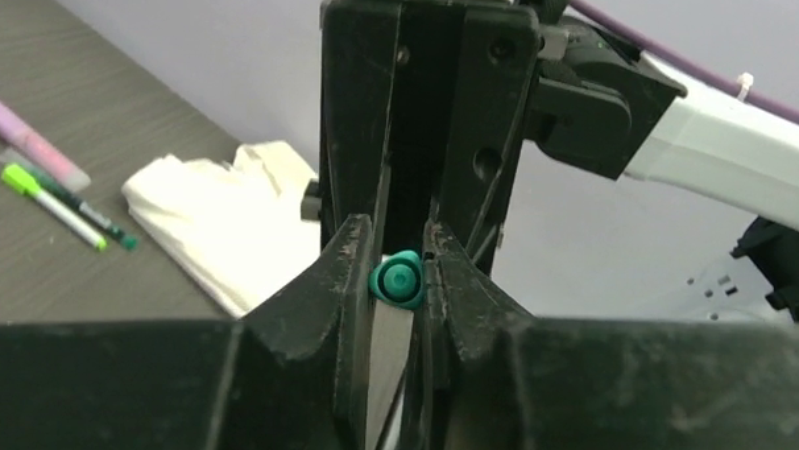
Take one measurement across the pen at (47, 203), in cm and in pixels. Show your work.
Actual size ≈ 10.8 cm
Opposite edges: (4, 168), (103, 249)
Size in the image = √((103 - 4)² + (249 - 168)²) = 128 px
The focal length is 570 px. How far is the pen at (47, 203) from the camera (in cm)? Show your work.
Depth = focal length × actual size / size in the image = 570 × 10.8 / 128 = 48.1 cm
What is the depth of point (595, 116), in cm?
25.1
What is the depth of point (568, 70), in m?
0.249
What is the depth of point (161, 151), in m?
0.633
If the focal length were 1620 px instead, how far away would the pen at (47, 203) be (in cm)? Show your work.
Depth = focal length × actual size / size in the image = 1620 × 10.8 / 128 = 136.7 cm
